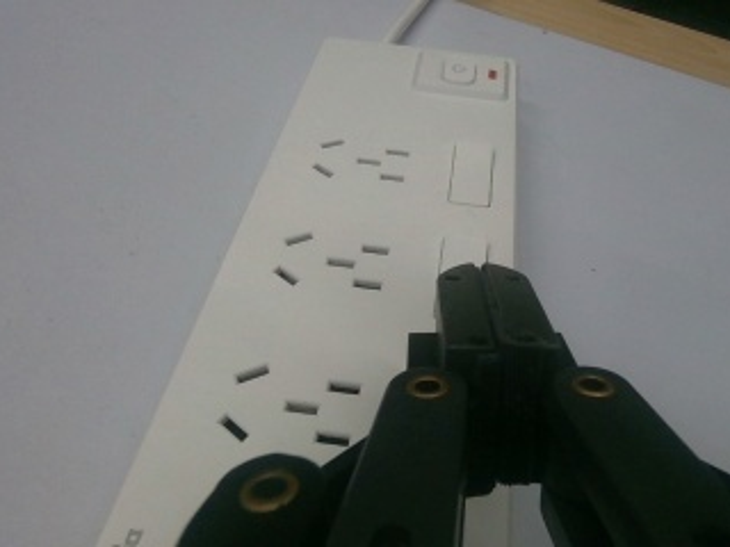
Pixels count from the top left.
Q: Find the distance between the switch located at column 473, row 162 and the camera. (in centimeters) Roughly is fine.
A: 17
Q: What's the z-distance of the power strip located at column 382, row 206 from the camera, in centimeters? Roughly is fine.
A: 16
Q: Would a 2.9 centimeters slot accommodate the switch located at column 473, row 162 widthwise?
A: Yes.
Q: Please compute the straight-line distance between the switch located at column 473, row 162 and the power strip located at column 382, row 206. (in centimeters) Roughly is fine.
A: 4
